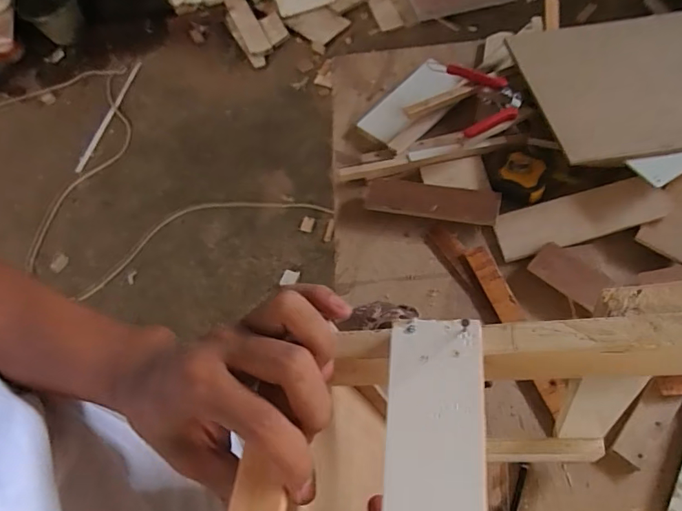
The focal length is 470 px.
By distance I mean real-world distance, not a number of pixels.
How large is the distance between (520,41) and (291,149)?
1.119 m

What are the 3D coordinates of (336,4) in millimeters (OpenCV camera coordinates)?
(-4, -1140, 2230)

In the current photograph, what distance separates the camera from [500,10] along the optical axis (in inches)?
73.35

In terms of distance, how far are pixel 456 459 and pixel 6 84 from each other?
2.607m

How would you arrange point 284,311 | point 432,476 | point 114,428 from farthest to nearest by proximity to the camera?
point 114,428 > point 284,311 > point 432,476

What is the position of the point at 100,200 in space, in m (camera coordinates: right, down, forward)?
(-0.859, -0.193, 1.854)

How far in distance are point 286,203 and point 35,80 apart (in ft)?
4.203

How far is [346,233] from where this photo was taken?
29.12 inches

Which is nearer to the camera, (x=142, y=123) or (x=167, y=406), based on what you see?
(x=167, y=406)

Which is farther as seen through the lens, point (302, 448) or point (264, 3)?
point (264, 3)

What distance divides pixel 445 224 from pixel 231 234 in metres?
1.127

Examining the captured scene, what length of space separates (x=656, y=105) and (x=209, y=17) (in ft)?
6.796

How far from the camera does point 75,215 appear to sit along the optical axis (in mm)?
1857

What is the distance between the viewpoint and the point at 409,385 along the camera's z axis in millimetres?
224

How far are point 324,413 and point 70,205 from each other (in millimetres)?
1901

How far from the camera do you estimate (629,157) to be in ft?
2.014

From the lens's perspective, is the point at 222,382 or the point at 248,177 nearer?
the point at 222,382

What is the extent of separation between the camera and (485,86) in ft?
2.430

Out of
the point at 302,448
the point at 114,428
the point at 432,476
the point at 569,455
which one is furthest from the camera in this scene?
the point at 569,455

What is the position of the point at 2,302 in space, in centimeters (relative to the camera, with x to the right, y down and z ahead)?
(-22.5, 3.3, 34.8)

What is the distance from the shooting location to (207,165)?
1878mm

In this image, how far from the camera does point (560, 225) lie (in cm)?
64.0

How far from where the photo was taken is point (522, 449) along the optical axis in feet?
1.573
